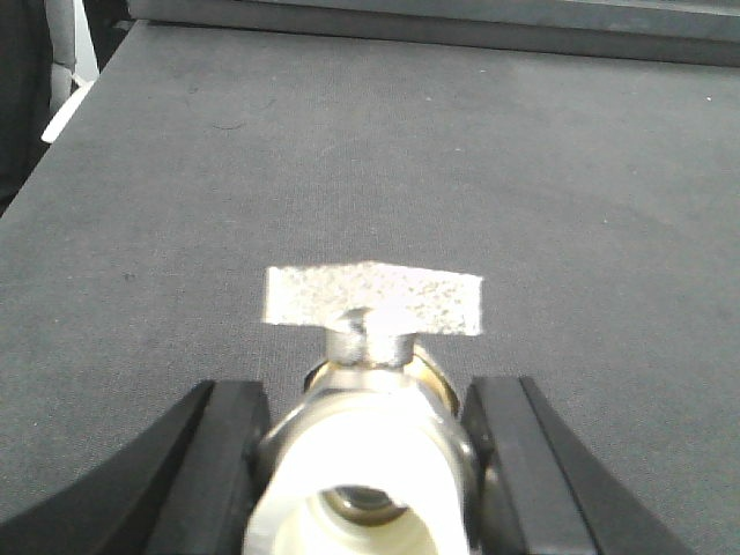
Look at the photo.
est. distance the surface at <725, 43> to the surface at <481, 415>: 99.6 cm.
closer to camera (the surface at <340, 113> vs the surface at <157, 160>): The surface at <157, 160>.
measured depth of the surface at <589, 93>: 79.2 cm.
